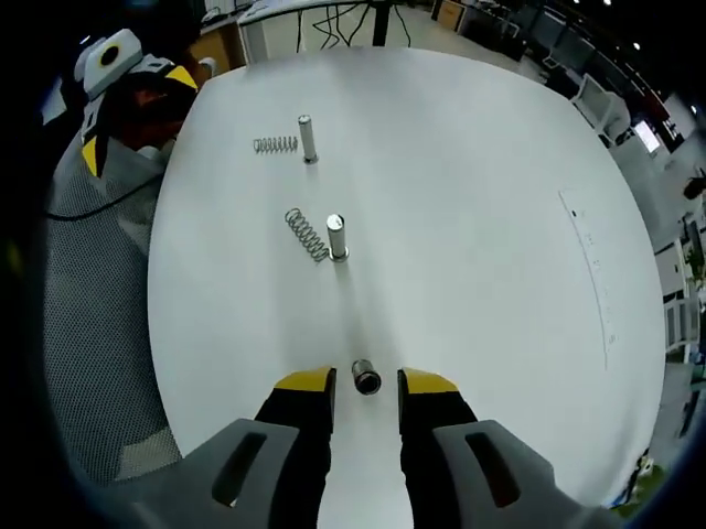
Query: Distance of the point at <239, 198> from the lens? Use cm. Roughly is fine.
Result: 21cm or so.
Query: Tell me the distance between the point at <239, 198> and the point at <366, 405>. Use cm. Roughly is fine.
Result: Straight line: 23cm.
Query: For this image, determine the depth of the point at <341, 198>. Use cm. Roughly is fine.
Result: Depth: 22cm.
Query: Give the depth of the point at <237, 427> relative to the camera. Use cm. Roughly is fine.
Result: Estimated at 5cm.
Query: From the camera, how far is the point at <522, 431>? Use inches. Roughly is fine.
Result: Approximately 6in.
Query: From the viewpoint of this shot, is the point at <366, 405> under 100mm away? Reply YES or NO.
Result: NO.
